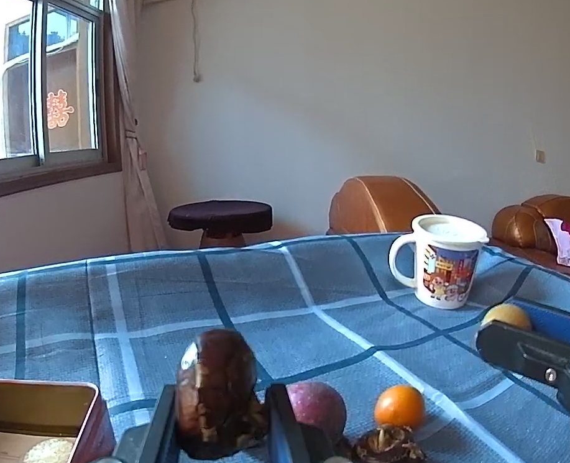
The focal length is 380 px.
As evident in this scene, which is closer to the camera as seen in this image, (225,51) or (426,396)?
(426,396)

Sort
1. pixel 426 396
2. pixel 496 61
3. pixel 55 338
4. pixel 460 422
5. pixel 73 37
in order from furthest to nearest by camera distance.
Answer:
pixel 496 61 > pixel 73 37 > pixel 55 338 > pixel 426 396 > pixel 460 422

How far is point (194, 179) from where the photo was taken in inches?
100.52

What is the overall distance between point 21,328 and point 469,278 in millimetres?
505

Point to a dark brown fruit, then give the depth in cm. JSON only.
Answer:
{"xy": [217, 393], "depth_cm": 9.0}

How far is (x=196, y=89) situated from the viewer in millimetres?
2428

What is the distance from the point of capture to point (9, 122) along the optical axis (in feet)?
4.393

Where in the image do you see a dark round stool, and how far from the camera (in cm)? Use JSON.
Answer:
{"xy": [220, 217], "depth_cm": 204.3}

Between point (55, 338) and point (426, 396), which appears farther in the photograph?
point (55, 338)

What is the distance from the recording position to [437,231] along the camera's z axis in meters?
0.457

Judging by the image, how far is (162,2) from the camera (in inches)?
89.92

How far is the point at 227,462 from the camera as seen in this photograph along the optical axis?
195 millimetres

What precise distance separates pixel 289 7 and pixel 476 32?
134.0 cm

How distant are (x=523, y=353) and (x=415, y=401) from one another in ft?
0.387

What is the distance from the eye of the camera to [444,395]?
0.837 ft

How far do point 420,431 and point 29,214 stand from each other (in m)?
1.671

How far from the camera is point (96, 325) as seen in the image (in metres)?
0.326

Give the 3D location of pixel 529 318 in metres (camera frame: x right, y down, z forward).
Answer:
(0.122, 0.035, 0.154)

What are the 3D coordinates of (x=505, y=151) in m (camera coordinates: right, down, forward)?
(1.631, -0.649, 2.426)
